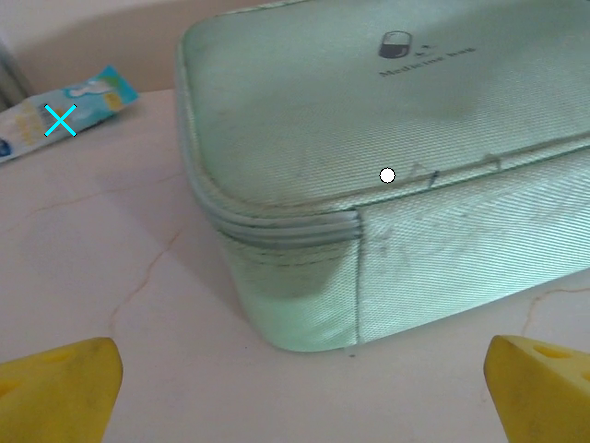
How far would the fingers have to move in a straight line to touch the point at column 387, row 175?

That's about 6.5 centimetres.

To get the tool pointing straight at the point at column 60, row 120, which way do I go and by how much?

22.8 centimetres left and 1.0 centimetres up in the tool frame.

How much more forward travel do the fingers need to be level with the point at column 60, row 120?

About 27.9 centimetres along the axis.

